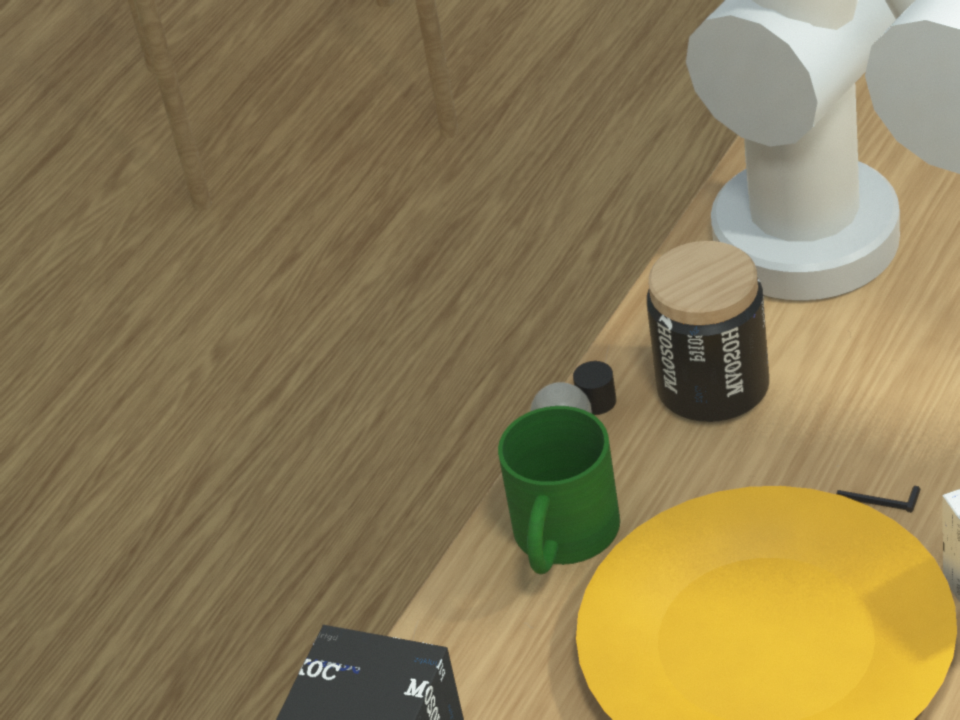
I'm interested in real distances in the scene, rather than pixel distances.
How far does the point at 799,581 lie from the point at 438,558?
1.35 m

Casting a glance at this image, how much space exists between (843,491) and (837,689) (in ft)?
0.55

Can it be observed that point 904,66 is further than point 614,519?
No

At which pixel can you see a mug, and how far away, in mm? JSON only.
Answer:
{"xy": [563, 506], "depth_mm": 1497}

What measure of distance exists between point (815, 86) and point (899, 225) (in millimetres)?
204

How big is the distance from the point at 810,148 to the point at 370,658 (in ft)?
1.92

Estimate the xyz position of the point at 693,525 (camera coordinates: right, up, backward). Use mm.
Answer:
(140, -109, -1525)

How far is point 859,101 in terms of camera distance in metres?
1.85

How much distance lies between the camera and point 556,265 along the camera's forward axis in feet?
10.43

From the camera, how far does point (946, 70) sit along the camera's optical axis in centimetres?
131.5

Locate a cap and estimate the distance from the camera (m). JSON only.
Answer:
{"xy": [596, 385], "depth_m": 1.618}

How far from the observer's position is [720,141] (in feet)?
10.93

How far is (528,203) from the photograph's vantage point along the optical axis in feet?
10.79

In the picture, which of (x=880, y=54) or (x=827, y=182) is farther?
(x=827, y=182)

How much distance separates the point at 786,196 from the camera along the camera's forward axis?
1660 millimetres

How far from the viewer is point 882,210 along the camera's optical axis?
5.574ft

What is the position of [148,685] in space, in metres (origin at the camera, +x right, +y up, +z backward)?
(-0.390, -0.383, -2.726)

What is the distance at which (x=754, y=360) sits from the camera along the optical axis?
1.58m

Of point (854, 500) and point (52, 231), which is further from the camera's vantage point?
point (52, 231)
